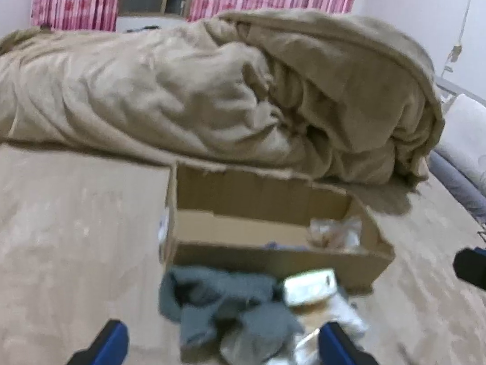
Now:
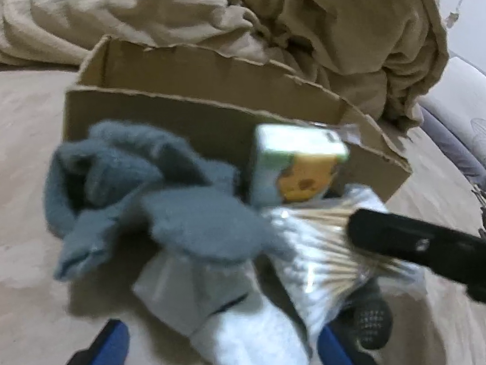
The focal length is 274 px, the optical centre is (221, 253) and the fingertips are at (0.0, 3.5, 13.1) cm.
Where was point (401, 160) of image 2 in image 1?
[387, 249]
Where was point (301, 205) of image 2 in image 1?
[306, 315]
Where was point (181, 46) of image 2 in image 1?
[229, 169]
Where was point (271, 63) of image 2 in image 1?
[294, 177]
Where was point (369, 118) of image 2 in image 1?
[368, 210]
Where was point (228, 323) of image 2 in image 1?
out of view
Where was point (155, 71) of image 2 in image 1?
[211, 190]
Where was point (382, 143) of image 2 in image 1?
[376, 234]
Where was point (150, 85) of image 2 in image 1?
[207, 199]
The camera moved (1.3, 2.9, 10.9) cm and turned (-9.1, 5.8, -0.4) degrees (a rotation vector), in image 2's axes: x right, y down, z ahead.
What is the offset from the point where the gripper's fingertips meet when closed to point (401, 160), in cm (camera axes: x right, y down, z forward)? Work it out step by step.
In image 1: (387, 249)
Lens distortion: too large to triangulate
Depth by eye ≈ 19.3 cm
Right of the camera ≈ 16.0 cm
Down from the camera ≈ -8.2 cm
Offset = (right, down, depth) - fingertips = (16.0, -8.2, 19.3) - (0.0, 3.5, 13.1) = (16.0, -11.7, 6.2) cm
Between the fingers? no
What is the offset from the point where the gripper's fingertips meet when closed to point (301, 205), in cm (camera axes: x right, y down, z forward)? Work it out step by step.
In image 1: (306, 315)
Lens distortion: too large to triangulate
Depth by eye ≈ 13.4 cm
Right of the camera ≈ 4.1 cm
Down from the camera ≈ -2.4 cm
Offset = (right, down, depth) - fingertips = (4.1, -2.4, 13.4) - (0.0, 3.5, 13.1) = (4.1, -5.9, 0.3) cm
Between the fingers? no
